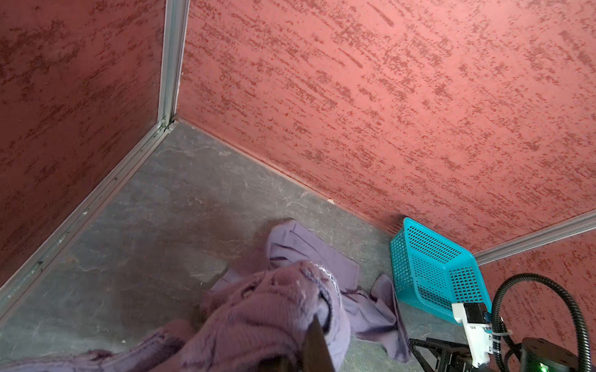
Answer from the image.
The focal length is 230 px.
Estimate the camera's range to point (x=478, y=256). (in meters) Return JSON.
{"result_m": 0.911}

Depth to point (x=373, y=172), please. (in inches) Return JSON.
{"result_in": 28.0}

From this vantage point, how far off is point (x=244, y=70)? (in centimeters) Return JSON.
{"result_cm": 56.1}

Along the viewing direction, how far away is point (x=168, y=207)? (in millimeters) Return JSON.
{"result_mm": 526}

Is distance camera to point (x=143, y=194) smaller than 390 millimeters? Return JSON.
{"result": false}

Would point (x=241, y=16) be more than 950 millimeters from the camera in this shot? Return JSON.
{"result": false}

